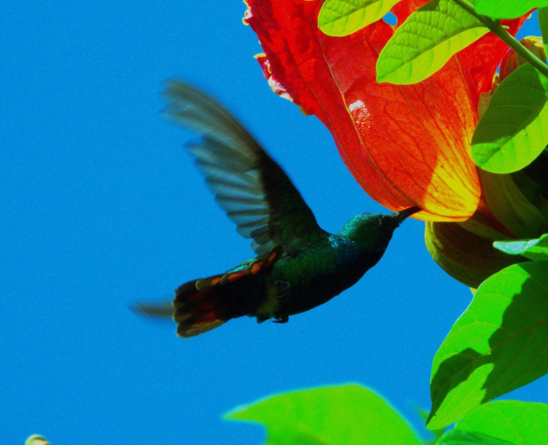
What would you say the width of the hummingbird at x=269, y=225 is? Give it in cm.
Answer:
9.2 cm.
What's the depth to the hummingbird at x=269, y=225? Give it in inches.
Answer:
15.1 in.
